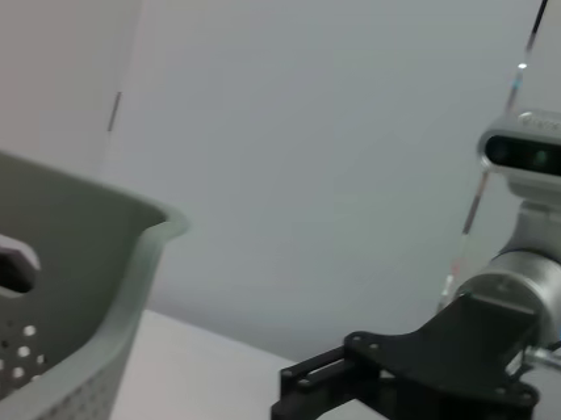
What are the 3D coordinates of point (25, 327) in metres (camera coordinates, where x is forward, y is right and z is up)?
(0.376, -0.116, -0.054)

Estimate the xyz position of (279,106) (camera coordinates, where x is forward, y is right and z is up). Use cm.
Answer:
(84.4, -0.1, 10.9)

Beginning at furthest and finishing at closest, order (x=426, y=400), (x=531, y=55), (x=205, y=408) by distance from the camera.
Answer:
(x=531, y=55) → (x=205, y=408) → (x=426, y=400)

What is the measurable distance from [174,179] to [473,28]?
1.148 feet

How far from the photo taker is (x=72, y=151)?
34.33 inches

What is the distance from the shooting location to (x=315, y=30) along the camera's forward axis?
2.721 feet

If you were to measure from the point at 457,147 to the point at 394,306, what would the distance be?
181 mm

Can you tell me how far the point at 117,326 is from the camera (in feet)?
0.916

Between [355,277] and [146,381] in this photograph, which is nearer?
[146,381]

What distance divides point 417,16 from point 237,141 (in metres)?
0.226

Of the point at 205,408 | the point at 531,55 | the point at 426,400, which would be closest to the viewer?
the point at 426,400

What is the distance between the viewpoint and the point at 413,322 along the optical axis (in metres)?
0.848

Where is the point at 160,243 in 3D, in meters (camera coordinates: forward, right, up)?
(0.293, -0.043, -0.012)

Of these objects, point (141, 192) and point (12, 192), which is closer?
point (12, 192)

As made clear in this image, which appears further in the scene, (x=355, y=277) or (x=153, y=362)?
(x=355, y=277)

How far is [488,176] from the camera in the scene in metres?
0.821

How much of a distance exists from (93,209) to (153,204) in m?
0.030

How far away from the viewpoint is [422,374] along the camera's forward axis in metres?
0.346

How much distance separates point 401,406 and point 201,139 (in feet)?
1.810

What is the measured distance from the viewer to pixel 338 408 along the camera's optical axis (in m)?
0.714

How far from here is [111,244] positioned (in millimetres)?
360

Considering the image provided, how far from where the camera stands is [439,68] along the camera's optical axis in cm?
81.5

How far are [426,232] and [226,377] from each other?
0.266 m
